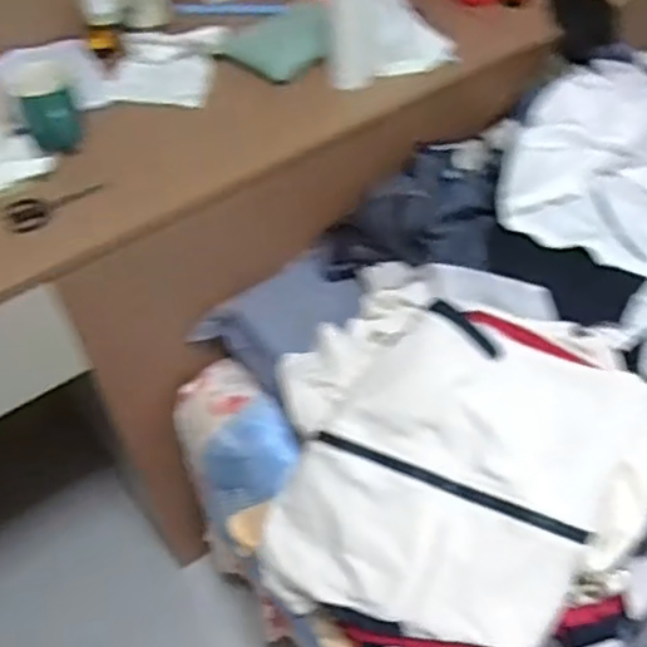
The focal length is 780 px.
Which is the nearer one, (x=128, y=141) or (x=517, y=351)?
(x=517, y=351)

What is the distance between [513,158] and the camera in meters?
1.044

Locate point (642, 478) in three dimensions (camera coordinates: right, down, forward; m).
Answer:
(0.322, 0.156, 0.764)

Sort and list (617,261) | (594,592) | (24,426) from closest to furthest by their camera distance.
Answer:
(594,592)
(617,261)
(24,426)

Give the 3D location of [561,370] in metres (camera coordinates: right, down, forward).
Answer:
(0.255, 0.051, 0.829)

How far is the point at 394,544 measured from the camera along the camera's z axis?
819 mm

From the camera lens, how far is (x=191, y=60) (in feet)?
4.000

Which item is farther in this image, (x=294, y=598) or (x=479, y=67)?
(x=479, y=67)

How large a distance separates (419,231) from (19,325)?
1.720ft

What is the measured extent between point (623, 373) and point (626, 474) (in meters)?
0.110

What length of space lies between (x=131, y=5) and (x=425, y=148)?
546mm

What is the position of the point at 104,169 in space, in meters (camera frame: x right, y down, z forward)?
(-0.296, -0.205, 1.094)

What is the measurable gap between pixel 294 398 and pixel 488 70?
22.99 inches

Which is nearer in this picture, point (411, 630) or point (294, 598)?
point (411, 630)

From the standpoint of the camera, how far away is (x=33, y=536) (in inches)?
60.53

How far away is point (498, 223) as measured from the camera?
988 millimetres

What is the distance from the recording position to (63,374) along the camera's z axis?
1058mm

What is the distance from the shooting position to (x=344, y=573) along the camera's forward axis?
0.846 m

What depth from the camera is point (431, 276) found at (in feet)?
3.235

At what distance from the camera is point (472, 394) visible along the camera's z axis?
84.4 centimetres

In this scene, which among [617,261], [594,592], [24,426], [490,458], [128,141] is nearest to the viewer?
[594,592]

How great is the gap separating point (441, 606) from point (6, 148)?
0.823 meters

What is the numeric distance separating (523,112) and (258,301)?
452 mm
